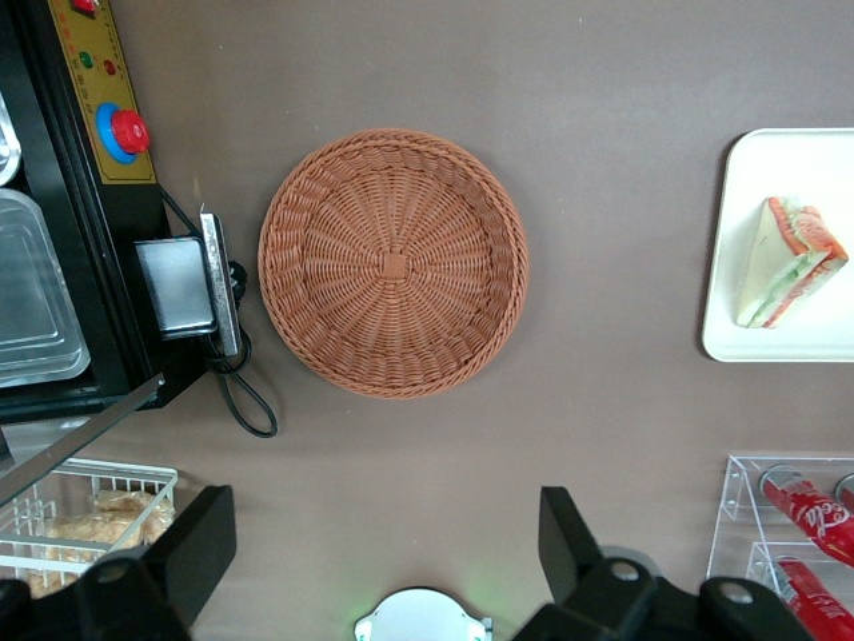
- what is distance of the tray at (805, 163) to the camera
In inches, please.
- 22.3 inches
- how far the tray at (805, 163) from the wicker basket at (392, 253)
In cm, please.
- 46.6 centimeters
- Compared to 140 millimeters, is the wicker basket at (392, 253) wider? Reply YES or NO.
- YES
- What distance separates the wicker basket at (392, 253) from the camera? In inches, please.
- 23.2 inches
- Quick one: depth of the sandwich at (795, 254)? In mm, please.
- 499 millimeters
